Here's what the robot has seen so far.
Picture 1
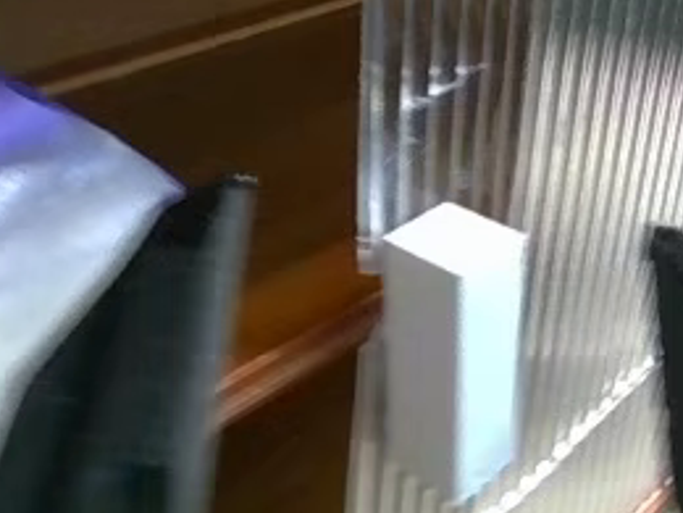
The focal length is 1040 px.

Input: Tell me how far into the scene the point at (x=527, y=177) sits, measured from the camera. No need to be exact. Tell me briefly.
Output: 0.23 meters.
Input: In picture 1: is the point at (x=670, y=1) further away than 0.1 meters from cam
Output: Yes.
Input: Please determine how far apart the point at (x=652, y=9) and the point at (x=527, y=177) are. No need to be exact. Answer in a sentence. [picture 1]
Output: That's roughly 0.05 meters.
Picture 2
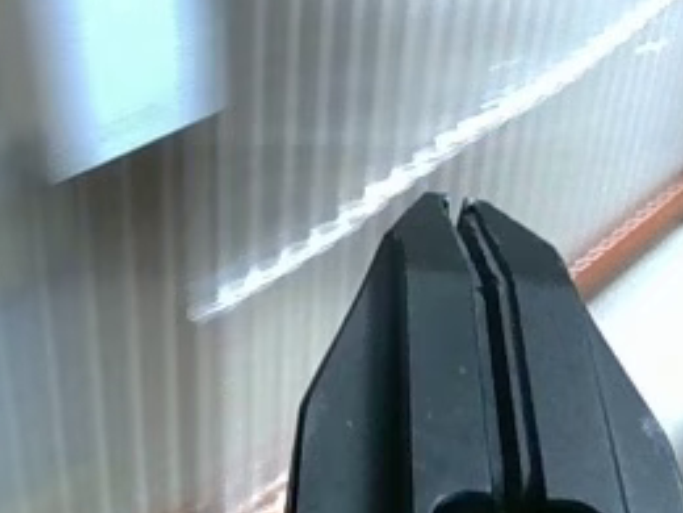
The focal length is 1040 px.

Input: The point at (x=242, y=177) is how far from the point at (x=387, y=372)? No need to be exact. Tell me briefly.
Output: Close to 0.10 meters.
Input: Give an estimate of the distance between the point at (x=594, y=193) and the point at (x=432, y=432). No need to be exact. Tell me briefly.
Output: ~0.24 meters
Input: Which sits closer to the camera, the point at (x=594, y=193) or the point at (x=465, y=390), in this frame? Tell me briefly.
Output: Looks like the point at (x=465, y=390).
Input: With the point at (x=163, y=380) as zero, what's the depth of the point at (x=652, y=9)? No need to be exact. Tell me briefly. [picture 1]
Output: Approximately 0.16 meters.
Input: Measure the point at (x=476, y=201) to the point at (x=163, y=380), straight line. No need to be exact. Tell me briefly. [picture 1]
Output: Close to 0.15 meters.
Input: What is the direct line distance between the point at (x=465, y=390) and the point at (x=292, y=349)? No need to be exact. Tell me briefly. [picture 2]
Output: Roughly 0.14 meters in a straight line.
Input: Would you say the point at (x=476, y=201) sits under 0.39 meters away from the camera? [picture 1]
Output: Yes.
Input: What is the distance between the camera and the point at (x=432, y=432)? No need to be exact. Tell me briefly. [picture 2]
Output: Around 0.07 meters.
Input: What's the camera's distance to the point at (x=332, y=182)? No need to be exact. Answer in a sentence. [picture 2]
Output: It's 0.20 meters away.
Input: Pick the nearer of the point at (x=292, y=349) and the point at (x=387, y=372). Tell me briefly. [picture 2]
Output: Looks like the point at (x=387, y=372).
